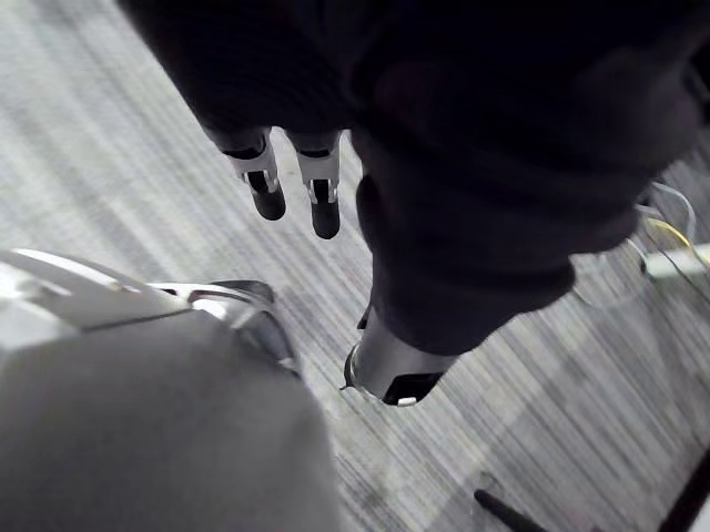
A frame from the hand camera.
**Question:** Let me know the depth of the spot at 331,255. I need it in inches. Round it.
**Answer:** 24

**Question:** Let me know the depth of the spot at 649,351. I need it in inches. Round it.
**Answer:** 32

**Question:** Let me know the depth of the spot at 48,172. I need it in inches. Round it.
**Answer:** 20

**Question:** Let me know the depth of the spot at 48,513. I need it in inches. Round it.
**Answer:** 3

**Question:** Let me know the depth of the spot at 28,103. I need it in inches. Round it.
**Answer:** 20

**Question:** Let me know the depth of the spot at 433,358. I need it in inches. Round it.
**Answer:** 5

